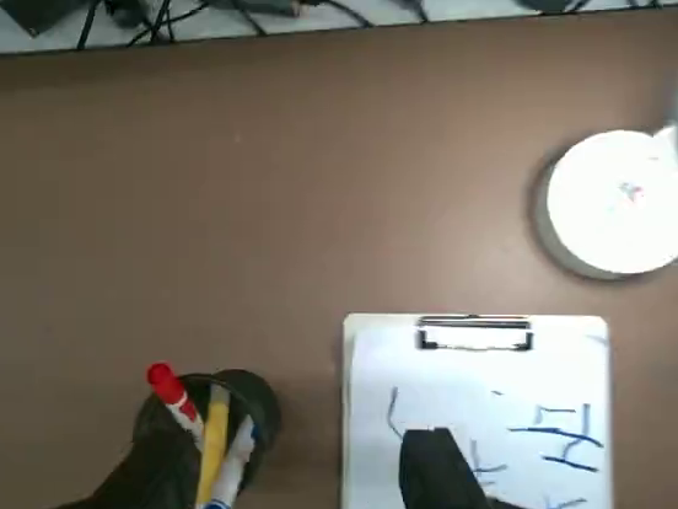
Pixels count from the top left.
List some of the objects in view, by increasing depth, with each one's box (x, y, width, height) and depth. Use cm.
- red marker: [147, 363, 57, 86], 27.6 cm
- black pen cup: [134, 369, 147, 124], 34.4 cm

